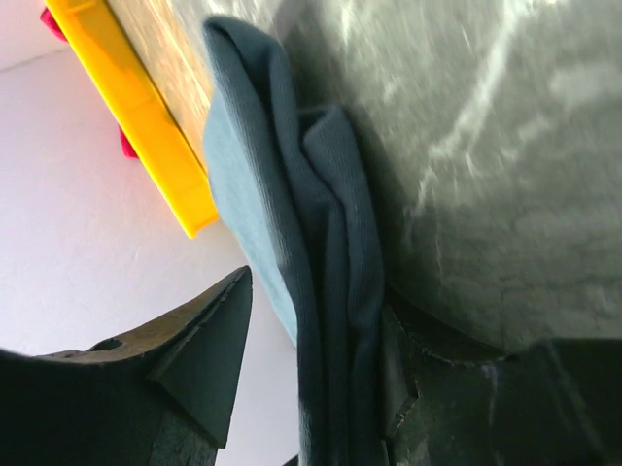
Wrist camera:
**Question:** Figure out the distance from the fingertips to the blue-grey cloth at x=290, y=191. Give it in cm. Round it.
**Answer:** roughly 6 cm

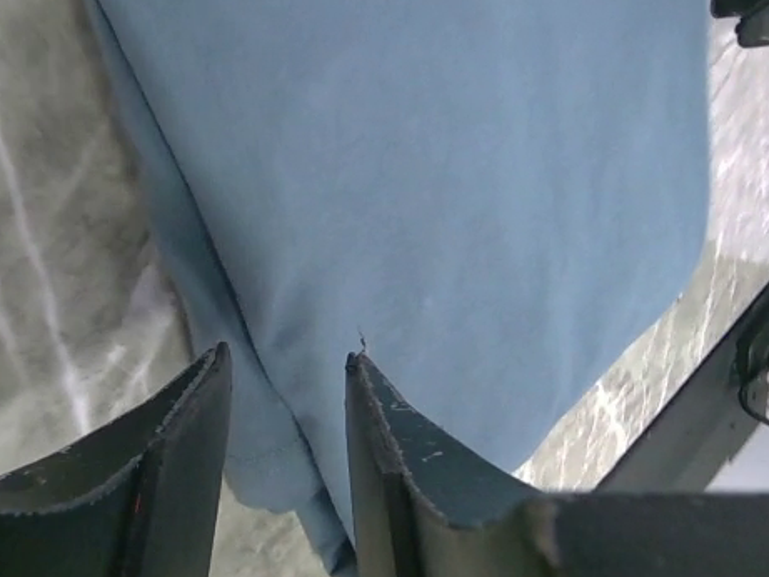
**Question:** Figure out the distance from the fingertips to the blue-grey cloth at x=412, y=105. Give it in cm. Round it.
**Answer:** roughly 10 cm

